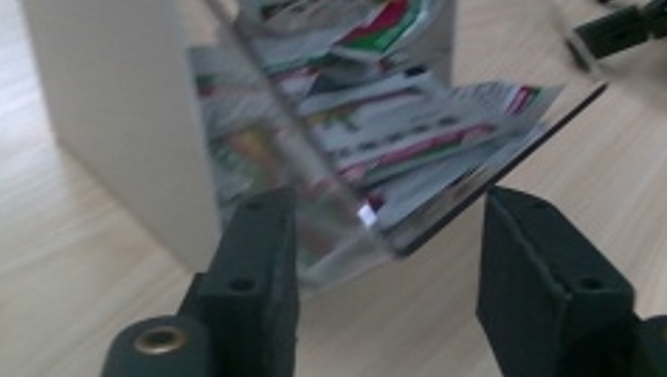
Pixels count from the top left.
**Question:** How far away from the viewer does point (195, 147) sit? I need it in cm.
**Answer:** Its depth is about 18.4 cm.

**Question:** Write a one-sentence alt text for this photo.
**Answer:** A dark two-fingered gripper points toward a clear-fronted container of printed packets on a pale wooden surface.

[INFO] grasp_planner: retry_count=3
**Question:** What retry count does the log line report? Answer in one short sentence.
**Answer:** The log line reports a retry count of 3.

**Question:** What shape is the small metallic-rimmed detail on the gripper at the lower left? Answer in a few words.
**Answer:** A round ring

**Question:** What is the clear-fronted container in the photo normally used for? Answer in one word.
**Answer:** Storage

**Question:** Work out how far point (4, 122) is from the camera's viewpoint. I need it in cm.
**Answer:** It's about 27.8 cm away.

**Question:** What's the depth of the box @ (116, 74) in this frame? I need it in cm.
**Answer:** Estimated at 20.0 cm.

